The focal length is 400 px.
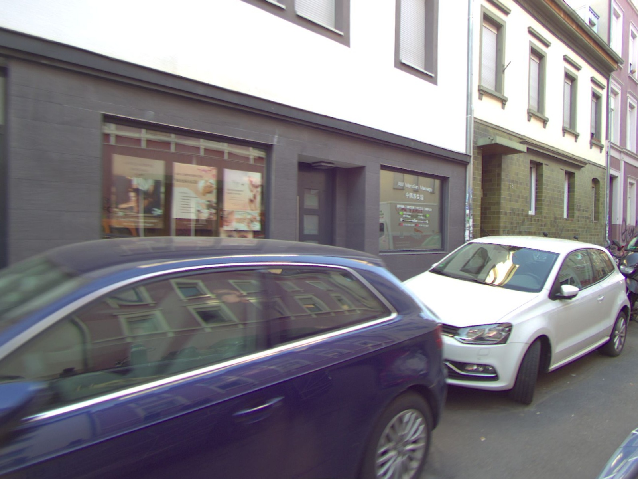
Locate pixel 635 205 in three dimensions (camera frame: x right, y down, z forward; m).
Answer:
(15.30, -1.58, 18.80)

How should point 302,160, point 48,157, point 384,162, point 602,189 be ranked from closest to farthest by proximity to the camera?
point 48,157 < point 302,160 < point 384,162 < point 602,189

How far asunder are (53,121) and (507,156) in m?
10.2

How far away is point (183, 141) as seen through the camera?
5429 millimetres

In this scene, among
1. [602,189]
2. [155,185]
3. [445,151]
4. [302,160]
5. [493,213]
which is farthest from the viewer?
[602,189]

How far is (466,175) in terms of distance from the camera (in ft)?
30.4

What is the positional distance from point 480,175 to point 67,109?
28.2 feet

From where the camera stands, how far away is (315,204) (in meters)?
7.29

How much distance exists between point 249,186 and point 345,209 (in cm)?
229

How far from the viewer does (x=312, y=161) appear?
23.3 ft

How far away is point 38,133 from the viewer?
4.16 m

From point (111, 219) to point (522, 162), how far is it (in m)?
10.5

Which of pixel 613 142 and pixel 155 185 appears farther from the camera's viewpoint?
pixel 613 142

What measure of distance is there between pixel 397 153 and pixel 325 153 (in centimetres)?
186

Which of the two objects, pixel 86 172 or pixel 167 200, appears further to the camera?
pixel 167 200

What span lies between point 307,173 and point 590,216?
503 inches

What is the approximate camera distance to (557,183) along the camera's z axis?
41.5 ft

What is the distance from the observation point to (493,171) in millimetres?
10670

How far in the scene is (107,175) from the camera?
15.9 ft

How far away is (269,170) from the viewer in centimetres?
609

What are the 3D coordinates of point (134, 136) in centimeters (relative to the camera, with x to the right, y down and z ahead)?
(-234, -126, 506)

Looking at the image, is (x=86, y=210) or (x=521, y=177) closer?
(x=86, y=210)

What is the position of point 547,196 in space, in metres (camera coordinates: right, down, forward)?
(7.15, -1.29, 12.22)
